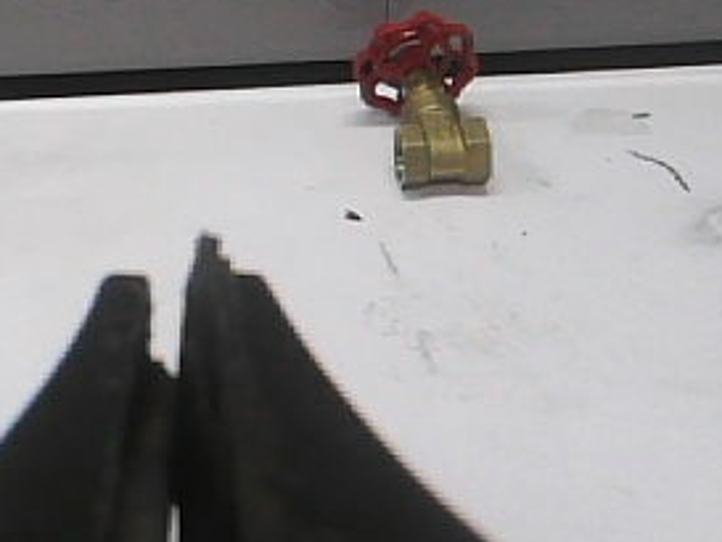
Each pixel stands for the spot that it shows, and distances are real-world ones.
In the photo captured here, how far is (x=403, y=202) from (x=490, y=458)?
13.9 centimetres

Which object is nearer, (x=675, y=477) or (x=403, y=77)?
(x=675, y=477)

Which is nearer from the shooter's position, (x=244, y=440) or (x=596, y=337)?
(x=244, y=440)

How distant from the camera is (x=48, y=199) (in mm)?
491

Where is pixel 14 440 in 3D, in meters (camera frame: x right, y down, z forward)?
(-0.024, 0.012, 0.091)

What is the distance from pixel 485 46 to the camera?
1.942 feet

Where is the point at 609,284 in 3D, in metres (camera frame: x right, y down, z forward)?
(0.083, 0.003, 0.459)

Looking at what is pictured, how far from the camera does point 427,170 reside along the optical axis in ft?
1.631

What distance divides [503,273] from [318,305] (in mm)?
67

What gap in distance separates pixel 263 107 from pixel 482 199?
11.3 centimetres

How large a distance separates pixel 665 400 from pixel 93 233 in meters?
0.202

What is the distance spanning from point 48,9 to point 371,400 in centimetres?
24.9

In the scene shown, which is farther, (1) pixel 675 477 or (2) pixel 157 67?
(2) pixel 157 67

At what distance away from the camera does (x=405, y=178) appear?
499 millimetres

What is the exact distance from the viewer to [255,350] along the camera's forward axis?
10.7cm

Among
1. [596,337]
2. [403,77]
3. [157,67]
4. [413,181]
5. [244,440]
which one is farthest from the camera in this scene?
[157,67]

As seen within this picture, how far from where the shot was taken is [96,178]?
1.660ft

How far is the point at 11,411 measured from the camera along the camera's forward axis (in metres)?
0.390

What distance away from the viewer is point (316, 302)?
17.42 inches

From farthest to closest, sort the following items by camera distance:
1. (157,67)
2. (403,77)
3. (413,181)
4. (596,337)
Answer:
(157,67) > (403,77) > (413,181) > (596,337)

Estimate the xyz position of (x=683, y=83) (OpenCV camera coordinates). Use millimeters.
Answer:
(141, -84, 590)

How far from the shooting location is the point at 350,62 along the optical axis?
23.07 inches
